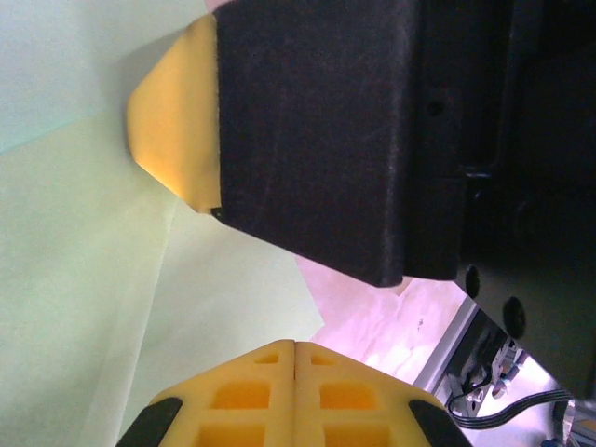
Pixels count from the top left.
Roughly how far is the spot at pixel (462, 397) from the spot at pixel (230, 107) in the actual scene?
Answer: 27.6 cm
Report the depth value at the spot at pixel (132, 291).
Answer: 9.7 cm
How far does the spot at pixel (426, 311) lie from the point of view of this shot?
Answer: 22.0 cm
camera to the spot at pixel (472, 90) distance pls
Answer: 6.5 cm
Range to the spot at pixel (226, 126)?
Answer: 6.3 cm
